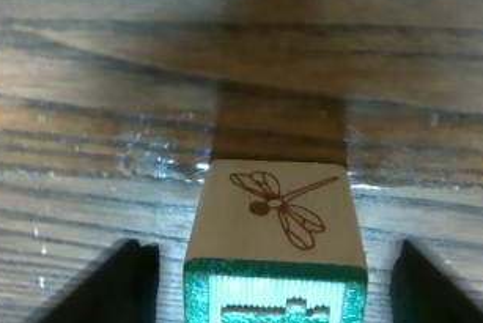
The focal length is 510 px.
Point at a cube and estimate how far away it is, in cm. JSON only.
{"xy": [274, 259], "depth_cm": 8.2}
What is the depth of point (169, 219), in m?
0.117
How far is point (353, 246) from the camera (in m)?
0.086
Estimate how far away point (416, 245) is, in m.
0.116
